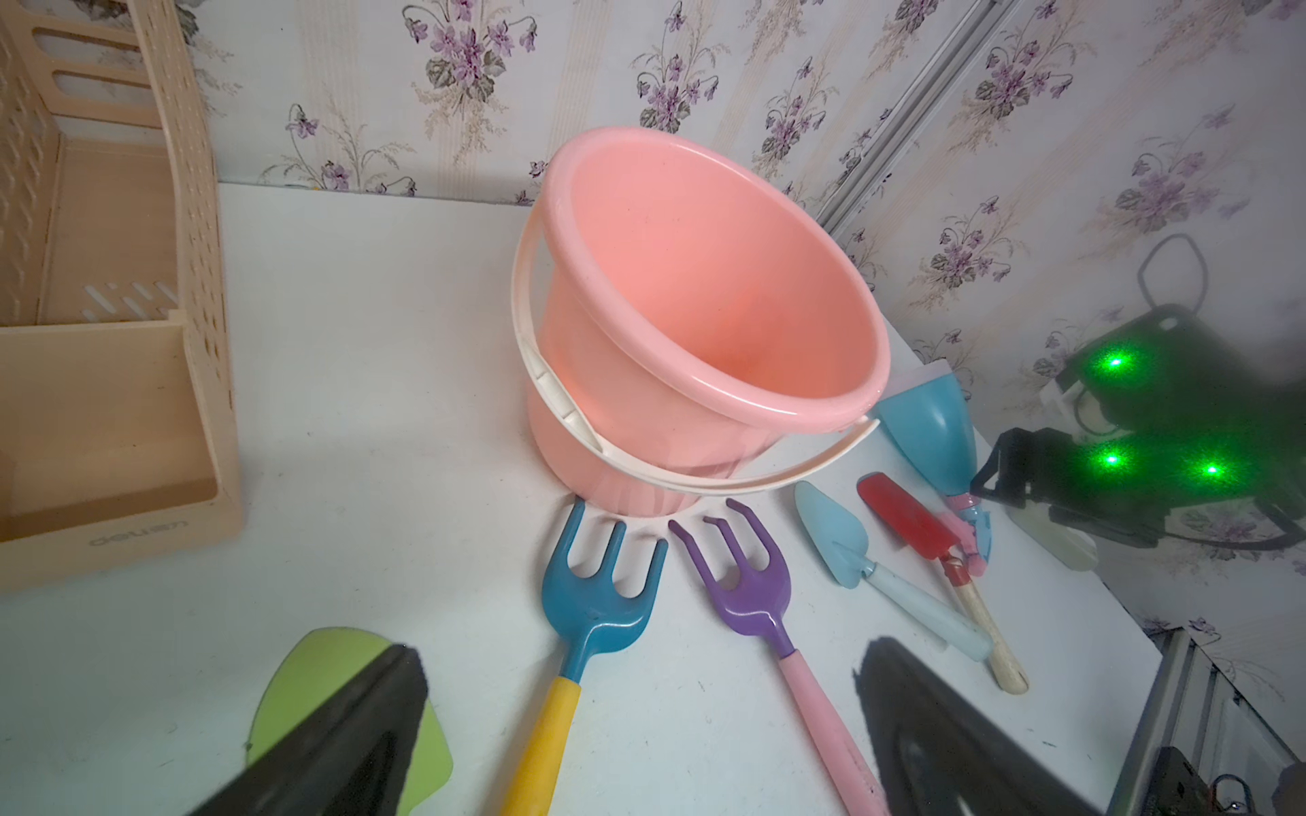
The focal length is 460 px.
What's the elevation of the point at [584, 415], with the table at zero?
~111 mm.
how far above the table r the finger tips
~206 mm.
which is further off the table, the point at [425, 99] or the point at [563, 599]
The point at [425, 99].
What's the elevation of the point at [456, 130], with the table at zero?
~48 mm.
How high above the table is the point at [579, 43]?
~143 mm.
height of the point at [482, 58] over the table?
~110 mm.
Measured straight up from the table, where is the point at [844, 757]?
~20 mm.
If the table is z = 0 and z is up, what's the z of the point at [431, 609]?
~0 mm.
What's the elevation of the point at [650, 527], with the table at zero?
~0 mm.
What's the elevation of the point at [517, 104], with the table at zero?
~80 mm.
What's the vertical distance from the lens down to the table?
~303 mm.
